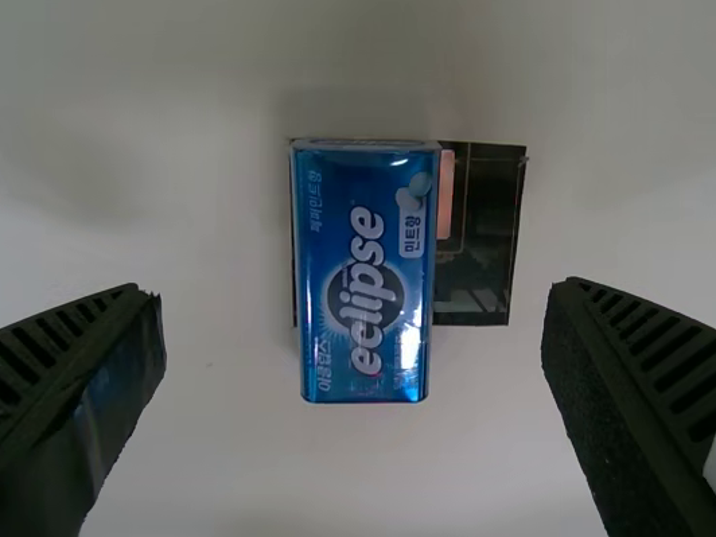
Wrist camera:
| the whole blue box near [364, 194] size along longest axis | 7.4 cm. |
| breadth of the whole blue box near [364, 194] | 3.7 cm. |
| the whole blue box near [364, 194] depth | 13.4 cm. |
